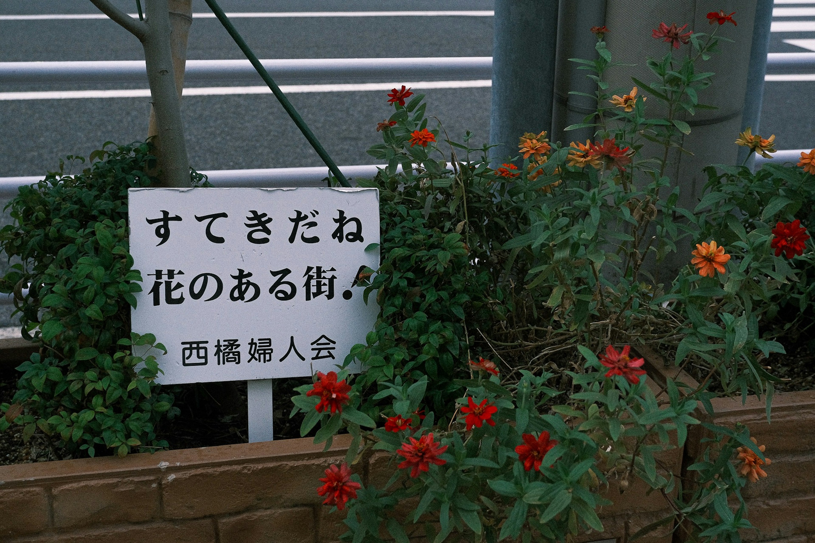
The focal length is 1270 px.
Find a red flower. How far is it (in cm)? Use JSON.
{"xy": [421, 454], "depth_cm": 131.0}
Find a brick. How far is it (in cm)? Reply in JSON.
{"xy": [243, 488], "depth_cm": 152.6}
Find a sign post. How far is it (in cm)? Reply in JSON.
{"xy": [253, 283], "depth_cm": 161.9}
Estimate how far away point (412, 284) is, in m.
1.616
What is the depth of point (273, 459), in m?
1.523
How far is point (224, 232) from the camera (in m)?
1.612
